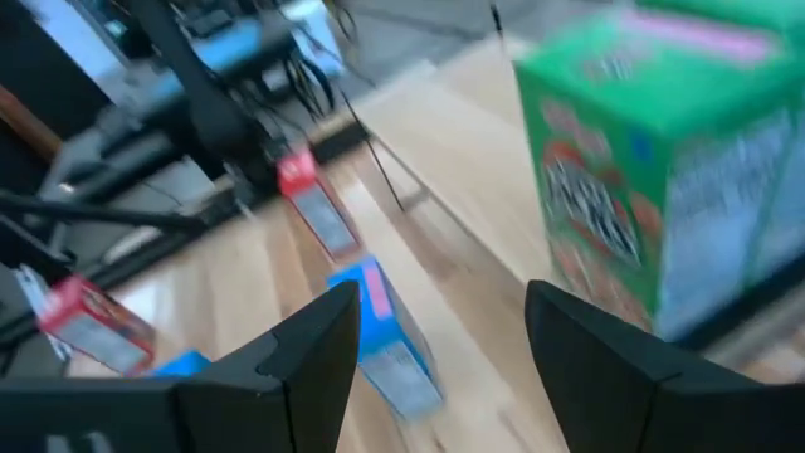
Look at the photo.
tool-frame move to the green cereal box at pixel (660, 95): 55mm right / 51mm up / 15mm forward
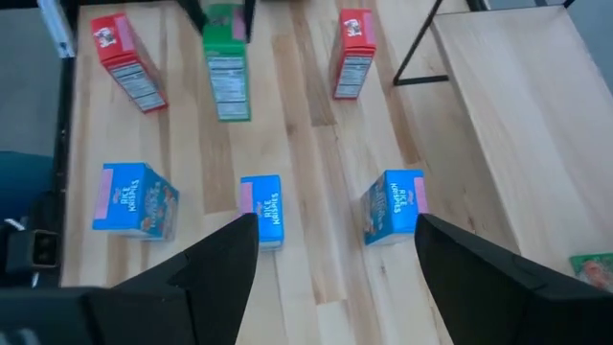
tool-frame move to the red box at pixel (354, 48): 48mm right / 68mm up / 349mm forward
